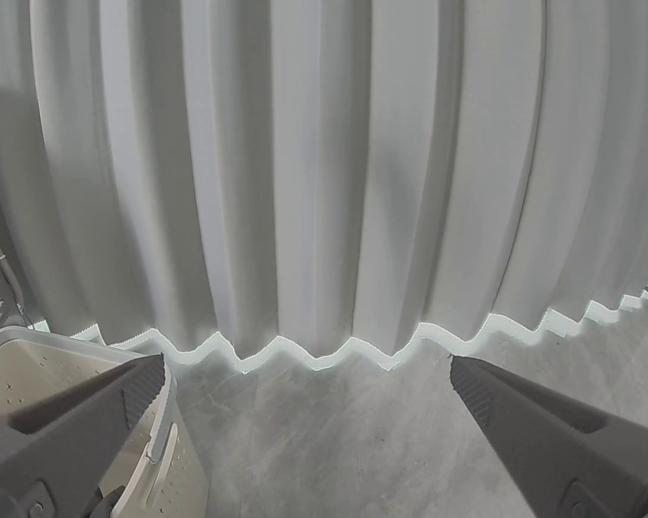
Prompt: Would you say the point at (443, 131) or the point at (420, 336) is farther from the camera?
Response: point at (420, 336)

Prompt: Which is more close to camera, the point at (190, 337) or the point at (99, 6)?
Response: point at (99, 6)

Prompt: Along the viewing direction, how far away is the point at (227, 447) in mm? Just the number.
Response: 634

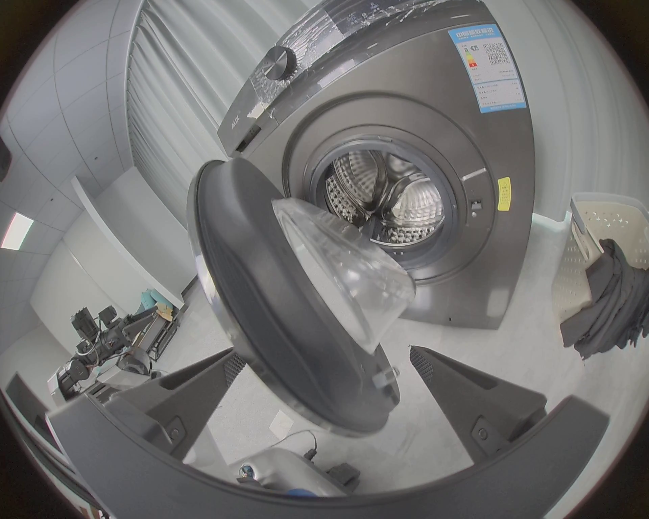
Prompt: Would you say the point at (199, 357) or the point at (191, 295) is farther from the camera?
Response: point at (191, 295)

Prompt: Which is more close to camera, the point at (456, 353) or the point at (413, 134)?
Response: point at (413, 134)

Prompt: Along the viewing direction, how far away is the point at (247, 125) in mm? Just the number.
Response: 304

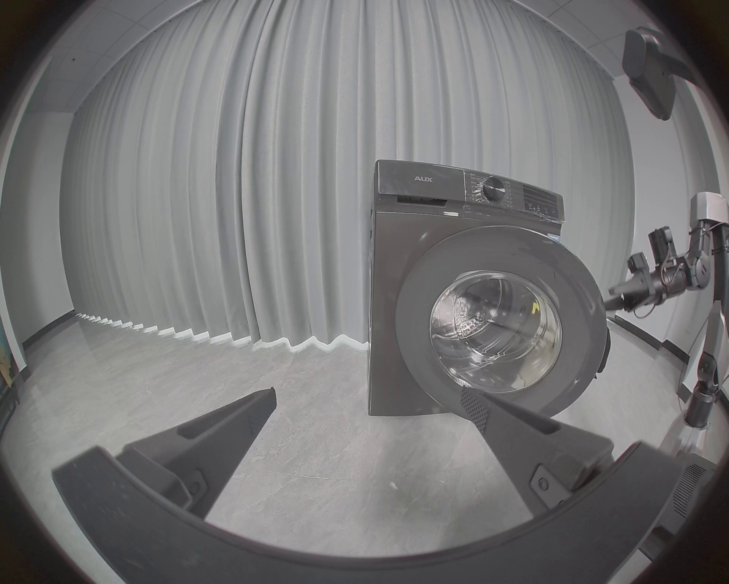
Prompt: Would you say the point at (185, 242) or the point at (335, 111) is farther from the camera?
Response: point at (185, 242)

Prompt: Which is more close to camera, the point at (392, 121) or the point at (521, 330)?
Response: point at (521, 330)

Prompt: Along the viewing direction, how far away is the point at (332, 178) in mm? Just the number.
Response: 901

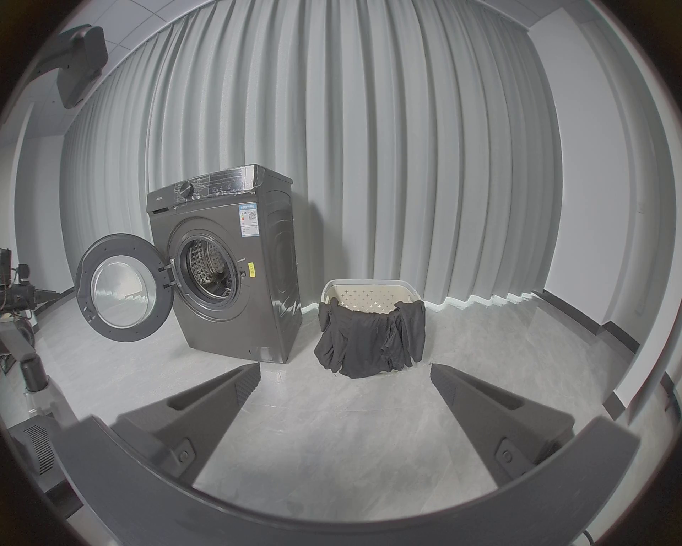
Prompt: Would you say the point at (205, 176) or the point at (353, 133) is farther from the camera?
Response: point at (353, 133)

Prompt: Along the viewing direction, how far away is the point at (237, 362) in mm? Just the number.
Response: 796

